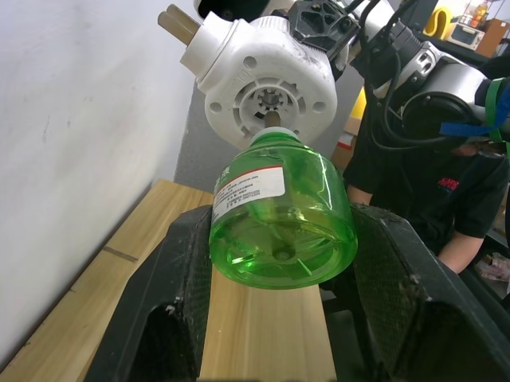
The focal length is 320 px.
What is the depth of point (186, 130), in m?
0.743
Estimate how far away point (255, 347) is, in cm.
32.4
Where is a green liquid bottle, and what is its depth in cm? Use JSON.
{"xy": [282, 230], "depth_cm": 8.1}
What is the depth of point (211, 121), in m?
0.148
